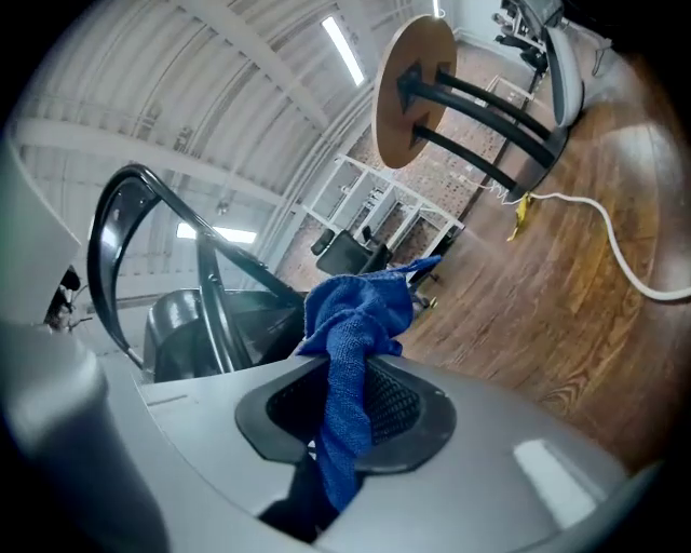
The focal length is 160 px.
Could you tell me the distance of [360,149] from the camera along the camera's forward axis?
8.737 ft

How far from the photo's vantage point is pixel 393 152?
838 mm

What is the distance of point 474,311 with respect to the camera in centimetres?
43.9

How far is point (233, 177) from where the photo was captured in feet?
5.894

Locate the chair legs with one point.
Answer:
[215, 298]

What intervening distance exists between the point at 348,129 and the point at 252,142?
1.796 metres

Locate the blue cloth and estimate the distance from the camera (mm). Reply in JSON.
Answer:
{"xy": [355, 323], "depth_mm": 96}

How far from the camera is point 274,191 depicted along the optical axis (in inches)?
108.63

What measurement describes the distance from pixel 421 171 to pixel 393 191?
0.853 metres

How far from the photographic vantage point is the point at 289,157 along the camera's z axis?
251.3cm

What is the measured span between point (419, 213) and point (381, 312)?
267.5cm

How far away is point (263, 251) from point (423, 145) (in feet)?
10.570

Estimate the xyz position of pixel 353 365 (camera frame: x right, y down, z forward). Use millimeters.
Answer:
(3, 54, 87)

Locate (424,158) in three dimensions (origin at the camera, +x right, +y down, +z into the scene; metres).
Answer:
(1.286, -1.922, 2.250)

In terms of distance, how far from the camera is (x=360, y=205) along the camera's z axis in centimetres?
249.6

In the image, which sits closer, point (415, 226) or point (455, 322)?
point (455, 322)

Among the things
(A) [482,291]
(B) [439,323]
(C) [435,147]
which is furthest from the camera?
(C) [435,147]

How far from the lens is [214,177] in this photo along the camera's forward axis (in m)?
1.566
